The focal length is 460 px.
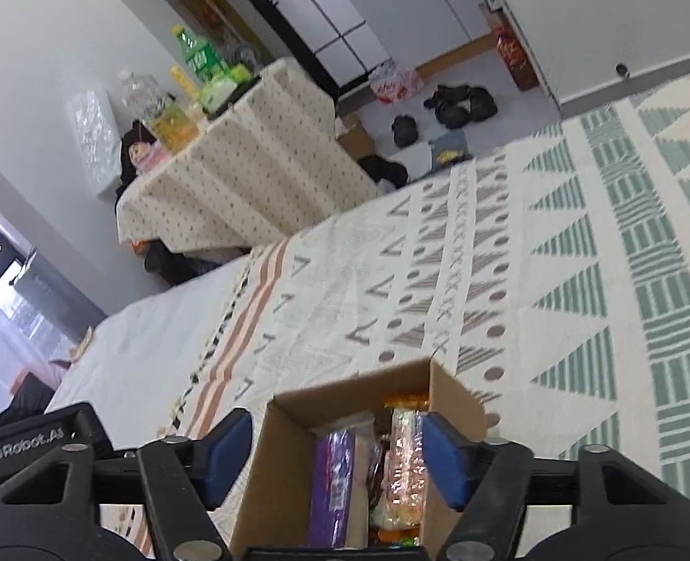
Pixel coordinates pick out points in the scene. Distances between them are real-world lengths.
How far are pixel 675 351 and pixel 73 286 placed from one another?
216.6 cm

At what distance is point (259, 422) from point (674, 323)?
453 millimetres

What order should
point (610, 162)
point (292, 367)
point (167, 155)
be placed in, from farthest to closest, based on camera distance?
1. point (167, 155)
2. point (292, 367)
3. point (610, 162)

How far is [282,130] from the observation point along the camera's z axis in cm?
97.4

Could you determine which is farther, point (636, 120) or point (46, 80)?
point (46, 80)

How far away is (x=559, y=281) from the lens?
1.324ft

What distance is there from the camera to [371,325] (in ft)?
1.75

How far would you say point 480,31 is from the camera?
231.0 centimetres

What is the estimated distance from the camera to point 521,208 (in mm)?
521

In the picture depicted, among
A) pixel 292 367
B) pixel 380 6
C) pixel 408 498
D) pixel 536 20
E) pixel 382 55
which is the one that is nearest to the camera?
pixel 408 498

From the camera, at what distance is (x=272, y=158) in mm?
929

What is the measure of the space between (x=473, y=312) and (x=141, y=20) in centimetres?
173.6

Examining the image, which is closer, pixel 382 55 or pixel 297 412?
pixel 297 412

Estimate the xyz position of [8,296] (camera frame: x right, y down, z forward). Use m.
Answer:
(-2.061, 0.069, 2.296)

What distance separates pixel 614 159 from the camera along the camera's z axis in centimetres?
46.7

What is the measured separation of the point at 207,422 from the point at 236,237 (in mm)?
532

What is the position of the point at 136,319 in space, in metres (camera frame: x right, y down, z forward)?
(-0.538, 0.095, 1.109)

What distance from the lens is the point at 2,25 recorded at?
122.6 centimetres

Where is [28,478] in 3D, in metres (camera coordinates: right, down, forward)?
(-0.060, 0.037, 0.067)

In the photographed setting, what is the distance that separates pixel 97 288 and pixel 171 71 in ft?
3.11

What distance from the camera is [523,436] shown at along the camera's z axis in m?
0.32

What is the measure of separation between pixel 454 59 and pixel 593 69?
50.83 inches

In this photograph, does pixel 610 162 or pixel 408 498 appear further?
pixel 610 162
